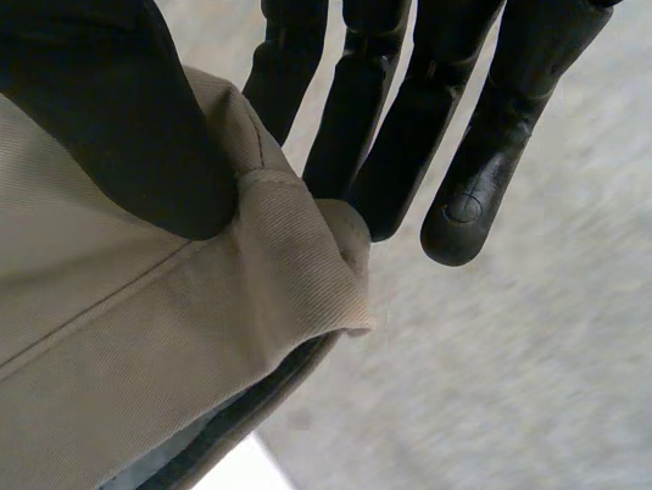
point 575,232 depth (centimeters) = 60
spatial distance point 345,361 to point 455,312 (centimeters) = 16
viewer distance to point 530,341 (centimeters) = 60
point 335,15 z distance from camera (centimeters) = 72
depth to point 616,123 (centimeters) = 60
